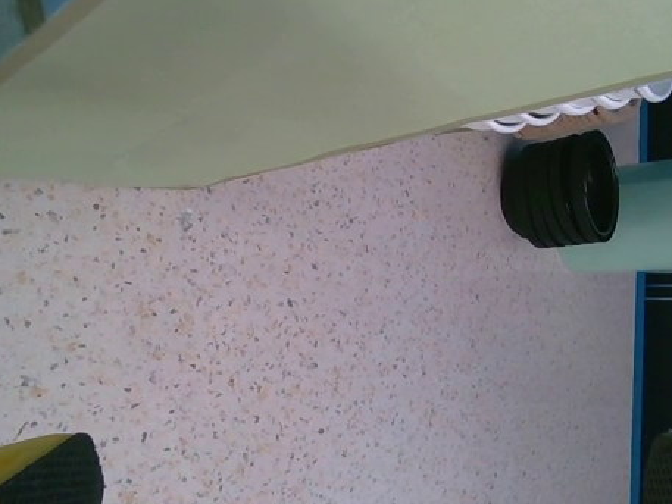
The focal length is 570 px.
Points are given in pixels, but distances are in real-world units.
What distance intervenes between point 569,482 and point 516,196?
30.0 centimetres

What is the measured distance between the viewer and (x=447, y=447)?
15.79 inches

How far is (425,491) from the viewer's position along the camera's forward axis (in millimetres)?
380

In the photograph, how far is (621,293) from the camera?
26.70 inches

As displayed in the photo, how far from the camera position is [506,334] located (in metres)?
0.468

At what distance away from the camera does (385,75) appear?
0.117m

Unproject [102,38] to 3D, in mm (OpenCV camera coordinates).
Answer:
(-38, -34, 94)

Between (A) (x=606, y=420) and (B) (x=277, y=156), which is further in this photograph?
(A) (x=606, y=420)

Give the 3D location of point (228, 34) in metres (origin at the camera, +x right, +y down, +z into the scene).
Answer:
(-0.017, -0.036, 0.094)

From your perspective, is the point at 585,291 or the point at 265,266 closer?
the point at 265,266

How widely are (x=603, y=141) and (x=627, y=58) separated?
38.1cm

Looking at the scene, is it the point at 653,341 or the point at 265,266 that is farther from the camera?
the point at 653,341

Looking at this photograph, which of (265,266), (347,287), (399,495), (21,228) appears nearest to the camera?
(21,228)

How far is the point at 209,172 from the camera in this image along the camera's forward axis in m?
0.215

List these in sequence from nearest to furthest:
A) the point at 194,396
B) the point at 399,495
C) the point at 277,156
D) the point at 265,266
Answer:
1. the point at 277,156
2. the point at 194,396
3. the point at 265,266
4. the point at 399,495

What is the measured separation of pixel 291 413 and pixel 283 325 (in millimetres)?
47

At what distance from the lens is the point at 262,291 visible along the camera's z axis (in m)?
0.290

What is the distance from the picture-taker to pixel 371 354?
1.137 ft

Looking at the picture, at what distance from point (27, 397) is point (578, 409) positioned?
519 mm

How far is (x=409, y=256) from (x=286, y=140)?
0.731 ft

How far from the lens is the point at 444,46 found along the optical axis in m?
0.102

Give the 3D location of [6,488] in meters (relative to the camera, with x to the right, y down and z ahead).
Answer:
(-0.042, 0.030, 0.074)

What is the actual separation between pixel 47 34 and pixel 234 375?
0.677 ft
